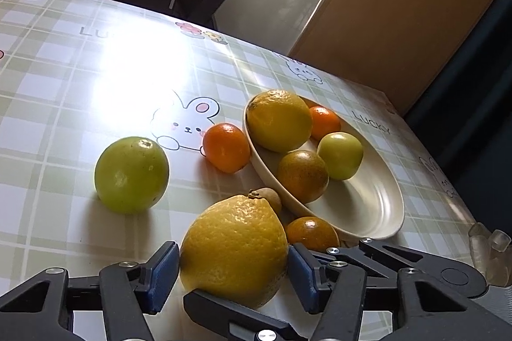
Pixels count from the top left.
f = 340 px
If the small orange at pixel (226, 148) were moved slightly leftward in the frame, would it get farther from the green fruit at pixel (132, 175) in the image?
no

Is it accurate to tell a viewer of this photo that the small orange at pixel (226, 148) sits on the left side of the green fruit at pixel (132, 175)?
no

